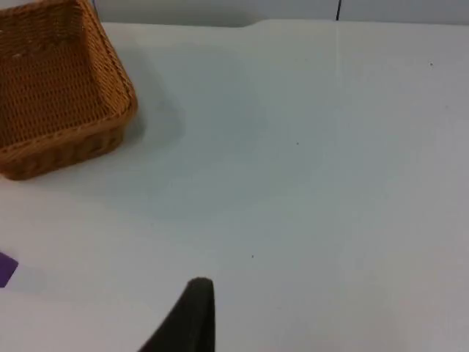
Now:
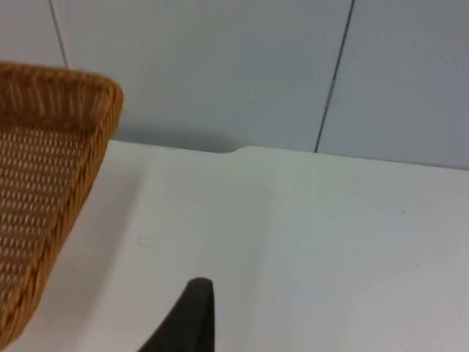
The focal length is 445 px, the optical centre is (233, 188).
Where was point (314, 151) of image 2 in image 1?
[336, 18]
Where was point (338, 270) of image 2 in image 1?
[366, 115]
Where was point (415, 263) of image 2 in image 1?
[447, 105]
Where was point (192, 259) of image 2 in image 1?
[215, 114]
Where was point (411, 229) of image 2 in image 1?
[441, 77]
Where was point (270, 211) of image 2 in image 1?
[293, 72]
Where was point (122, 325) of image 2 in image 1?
[149, 168]
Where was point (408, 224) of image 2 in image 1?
[438, 74]
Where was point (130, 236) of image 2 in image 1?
[152, 99]
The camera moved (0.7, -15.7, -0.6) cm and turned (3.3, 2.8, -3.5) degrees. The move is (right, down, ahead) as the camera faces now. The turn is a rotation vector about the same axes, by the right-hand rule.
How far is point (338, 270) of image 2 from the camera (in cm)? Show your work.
In image 1: (366, 115)
Lens distortion: small
With the camera's turn undone = (366, 115) rotated by (-3.3, -2.8, 3.5) degrees = (345, 149)
Disparity in y = 149 - 270 = -121 px
Pixels from centre = 149 - 188 = -39 px
Depth = (focal length * move down - pixels from centre * move ahead) / disparity = (445 * (-15.7) - (-39) * (-0.6)) / (-121) = (-6986.5 - 23.4) / (-121) = -7009.9 / (-121) = 57.9 cm
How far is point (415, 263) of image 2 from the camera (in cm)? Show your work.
In image 1: (447, 105)
Lens distortion: small
With the camera's turn undone = (447, 105) rotated by (-3.3, -2.8, 3.5) degrees = (423, 145)
Disparity in y = 145 - 263 = -118 px
Pixels from centre = 145 - 188 = -43 px
Depth = (focal length * move down - pixels from centre * move ahead) / disparity = (445 * (-15.7) - (-43) * (-0.6)) / (-118) = (-6986.5 - 25.8) / (-118) = -7012.3 / (-118) = 59.4 cm
